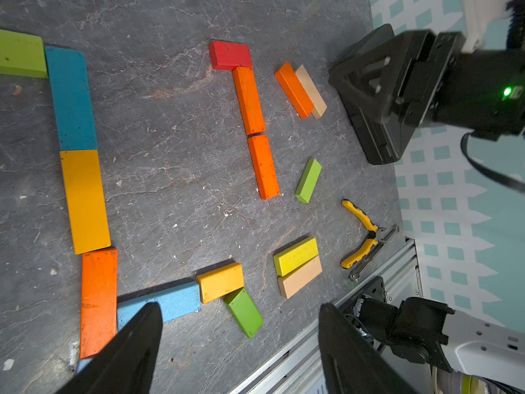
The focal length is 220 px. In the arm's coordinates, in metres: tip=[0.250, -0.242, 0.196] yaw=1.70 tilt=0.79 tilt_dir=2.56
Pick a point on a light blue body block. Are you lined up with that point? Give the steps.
Light blue body block: at (66, 60)
Spot straight below the gripper: (149, 254)
Offset right in the picture ≈ -0.083 m
Offset up in the picture ≈ 0.175 m
Picture right, in the arm's axes = (cos(yaw), sin(yaw)) = (cos(1.70), sin(1.70)) = (-0.129, 0.992)
Picture up, in the arm's axes = (-sin(yaw), cos(yaw)) = (-0.992, -0.129)
Move = offset right × picture right + offset up × picture up = -0.083 × (-0.129, 0.992) + 0.175 × (-0.992, -0.129) = (-0.163, -0.105) m
Goal = tip + move = (0.250, -0.242) + (-0.163, -0.105) = (0.087, -0.347) m
Length of the move = √((-0.163)² + (-0.105)²) = 0.194 m
Lined up (within 0.02 m)? 0.194 ≥ 0.02, so no
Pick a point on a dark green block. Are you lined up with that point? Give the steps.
Dark green block: at (239, 301)
Spot straight below the gripper: (149, 254)
Offset right in the picture ≈ 0.112 m
Offset up in the picture ≈ -0.065 m
Picture right, in the arm's axes = (cos(yaw), sin(yaw)) = (cos(1.70), sin(1.70)) = (-0.129, 0.992)
Picture up, in the arm's axes = (-sin(yaw), cos(yaw)) = (-0.992, -0.129)
Move = offset right × picture right + offset up × picture up = 0.112 × (-0.129, 0.992) + (-0.065) × (-0.992, -0.129) = (0.050, 0.119) m
Goal = tip + move = (0.250, -0.242) + (0.050, 0.119) = (0.300, -0.123) m
Length of the move = √(0.050² + 0.119²) = 0.129 m
Lined up (within 0.02 m)? 0.129 ≥ 0.02, so no
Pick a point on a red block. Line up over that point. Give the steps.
Red block: at (230, 55)
Spot straight below the gripper: (149, 254)
Offset right in the picture ≈ 0.095 m
Offset up in the picture ≈ 0.248 m
Picture right, in the arm's axes = (cos(yaw), sin(yaw)) = (cos(1.70), sin(1.70)) = (-0.129, 0.992)
Picture up, in the arm's axes = (-sin(yaw), cos(yaw)) = (-0.992, -0.129)
Move = offset right × picture right + offset up × picture up = 0.095 × (-0.129, 0.992) + 0.248 × (-0.992, -0.129) = (-0.258, 0.062) m
Goal = tip + move = (0.250, -0.242) + (-0.258, 0.062) = (-0.008, -0.180) m
Length of the move = √((-0.258)² + 0.062²) = 0.265 m
Lined up before the move (within 0.02 m)? 0.265 ≥ 0.02, so no
